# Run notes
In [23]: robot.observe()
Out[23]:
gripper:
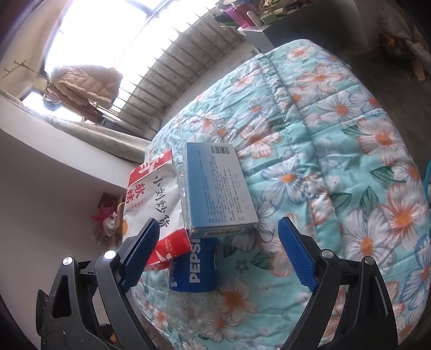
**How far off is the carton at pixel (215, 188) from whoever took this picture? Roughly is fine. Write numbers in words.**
nineteen centimetres

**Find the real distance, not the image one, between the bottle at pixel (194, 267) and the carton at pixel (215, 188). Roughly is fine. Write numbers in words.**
ten centimetres

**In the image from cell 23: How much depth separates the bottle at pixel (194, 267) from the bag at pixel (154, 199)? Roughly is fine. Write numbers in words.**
six centimetres

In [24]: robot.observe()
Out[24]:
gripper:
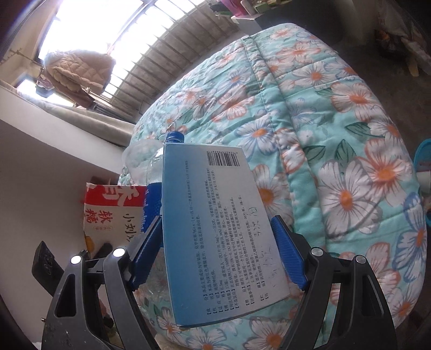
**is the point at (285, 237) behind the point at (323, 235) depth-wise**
no

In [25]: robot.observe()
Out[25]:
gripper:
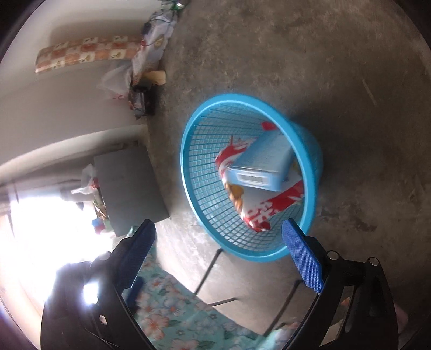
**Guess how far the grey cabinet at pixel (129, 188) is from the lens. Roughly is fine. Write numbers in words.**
one hundred one centimetres

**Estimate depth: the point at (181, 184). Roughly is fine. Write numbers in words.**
eighty-six centimetres

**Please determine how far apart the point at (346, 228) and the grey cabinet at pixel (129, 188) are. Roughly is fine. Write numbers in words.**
one hundred sixteen centimetres

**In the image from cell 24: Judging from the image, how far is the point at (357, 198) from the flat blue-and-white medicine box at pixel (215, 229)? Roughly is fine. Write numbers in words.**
thirteen centimetres

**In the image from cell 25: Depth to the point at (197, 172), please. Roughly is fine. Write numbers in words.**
thirty-nine centimetres

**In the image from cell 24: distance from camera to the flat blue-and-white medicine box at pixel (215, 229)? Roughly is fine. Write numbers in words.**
ten centimetres

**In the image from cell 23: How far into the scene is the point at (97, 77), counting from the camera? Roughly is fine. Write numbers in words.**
one hundred twenty-one centimetres

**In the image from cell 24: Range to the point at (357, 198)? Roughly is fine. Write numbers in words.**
eleven centimetres

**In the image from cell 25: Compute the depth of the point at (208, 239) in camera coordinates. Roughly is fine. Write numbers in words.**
seventy-nine centimetres

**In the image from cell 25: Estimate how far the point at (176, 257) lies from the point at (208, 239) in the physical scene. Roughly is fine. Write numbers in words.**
sixty-seven centimetres

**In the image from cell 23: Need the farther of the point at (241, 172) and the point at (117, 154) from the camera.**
the point at (117, 154)

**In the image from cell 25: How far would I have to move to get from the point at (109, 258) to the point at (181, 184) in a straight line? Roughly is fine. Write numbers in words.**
eighty-one centimetres

